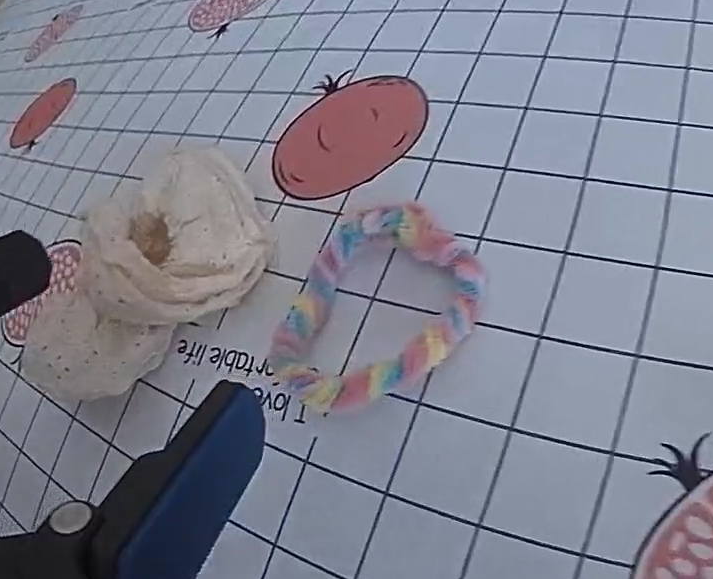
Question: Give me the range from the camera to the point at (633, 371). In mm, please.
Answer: Roughly 159 millimetres.

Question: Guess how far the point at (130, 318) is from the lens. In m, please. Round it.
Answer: I'd say 0.21 metres.

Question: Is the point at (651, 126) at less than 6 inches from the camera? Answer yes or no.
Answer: No.

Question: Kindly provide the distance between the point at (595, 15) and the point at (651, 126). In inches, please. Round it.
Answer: The distance is about 3 inches.

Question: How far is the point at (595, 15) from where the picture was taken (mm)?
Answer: Somewhere near 227 millimetres.

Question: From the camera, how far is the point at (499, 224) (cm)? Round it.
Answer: Approximately 20 centimetres.

